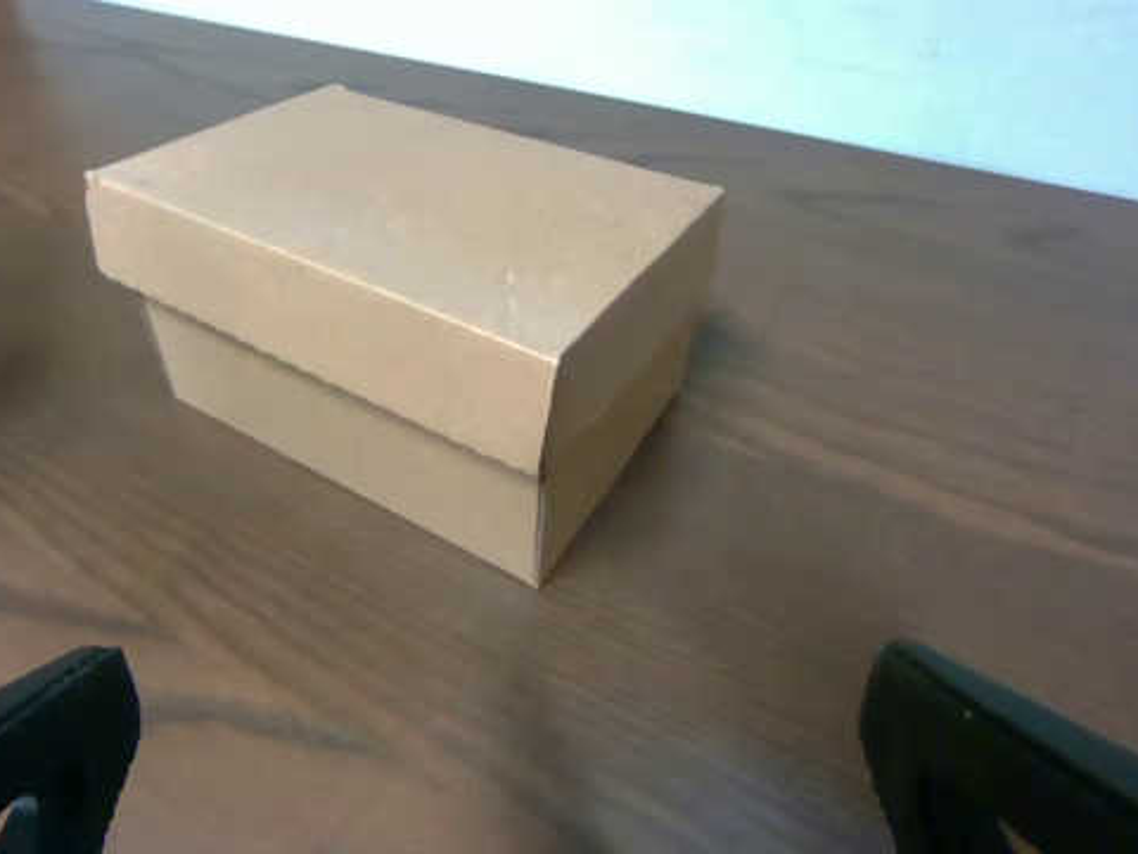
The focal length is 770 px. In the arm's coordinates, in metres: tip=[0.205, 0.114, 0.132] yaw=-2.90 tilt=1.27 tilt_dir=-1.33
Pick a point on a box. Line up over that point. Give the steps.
Box: pixel (418, 276)
Where the gripper would land: below the image
Error right in the image ≈ -0.023 m
Error up in the image ≈ 0.153 m
Image right, in the arm's axes = (cos(yaw), sin(yaw)) = (cos(-2.90), sin(-2.90)) = (-0.971, -0.239)
Image up, in the arm's axes = (-sin(yaw), cos(yaw)) = (0.239, -0.971)
Move = error right × image right + error up × image up = -0.023 × (-0.971, -0.239) + 0.153 × (0.239, -0.971) = (0.059, -0.143) m
Goal = tip + move = (0.205, 0.114) + (0.059, -0.143) = (0.264, -0.029) m
Length of the move = √(0.059² + (-0.143)²) = 0.155 m
Lined up to begin with (within 0.02 m)? 0.155 ≥ 0.02, so no
